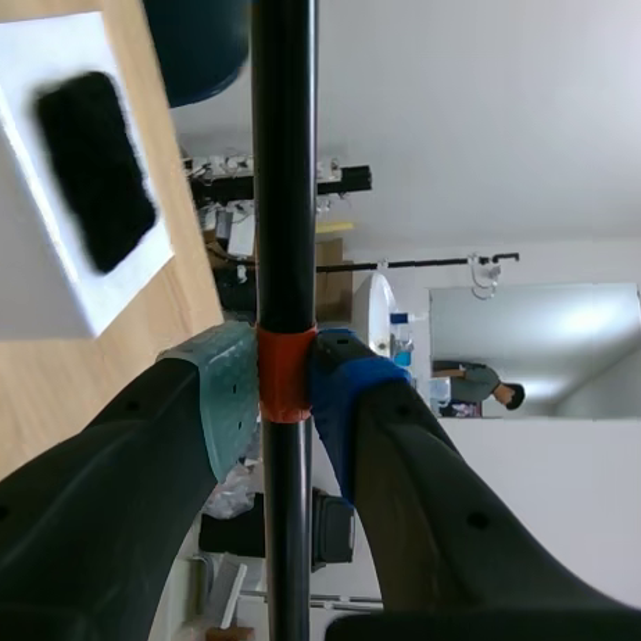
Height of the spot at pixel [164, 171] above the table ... 0 inches
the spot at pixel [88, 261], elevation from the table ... 3 inches
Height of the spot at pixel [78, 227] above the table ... 3 inches
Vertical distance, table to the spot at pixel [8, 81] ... 3 inches
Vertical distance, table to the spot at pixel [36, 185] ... 3 inches
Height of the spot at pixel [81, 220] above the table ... 3 inches
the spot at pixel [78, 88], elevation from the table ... 3 inches
